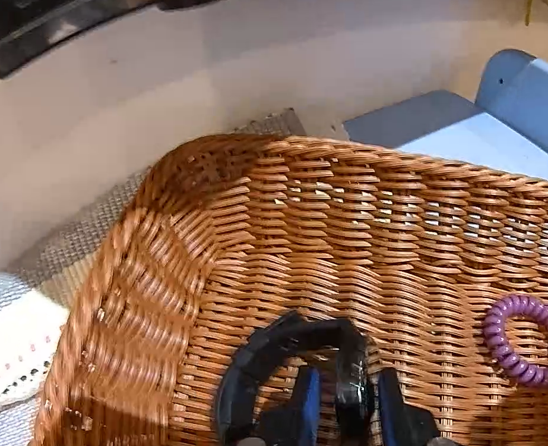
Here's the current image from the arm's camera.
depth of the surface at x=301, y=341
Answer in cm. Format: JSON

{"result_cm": 13.6}

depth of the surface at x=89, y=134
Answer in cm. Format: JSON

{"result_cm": 19.9}

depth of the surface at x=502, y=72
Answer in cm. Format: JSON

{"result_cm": 29.0}

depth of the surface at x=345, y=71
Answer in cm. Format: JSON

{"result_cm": 27.8}

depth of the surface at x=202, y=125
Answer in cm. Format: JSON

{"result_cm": 24.3}

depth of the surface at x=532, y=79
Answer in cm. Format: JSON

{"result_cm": 26.2}

